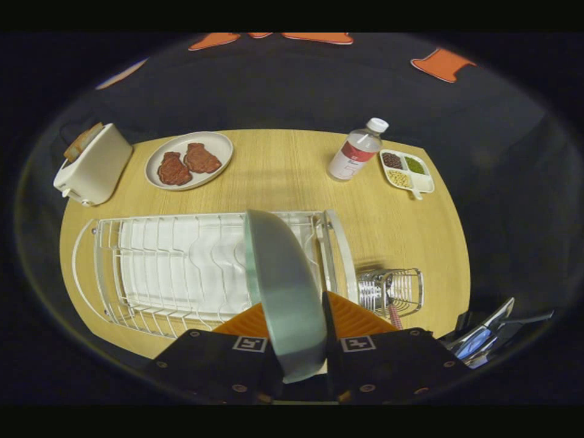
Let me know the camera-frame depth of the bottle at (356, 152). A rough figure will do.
28 cm
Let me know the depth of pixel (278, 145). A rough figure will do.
35 cm
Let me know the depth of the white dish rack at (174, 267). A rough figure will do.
24 cm
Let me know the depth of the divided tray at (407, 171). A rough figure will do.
38 cm
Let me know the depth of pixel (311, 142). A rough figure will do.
37 cm
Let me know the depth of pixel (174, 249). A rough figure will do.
25 cm
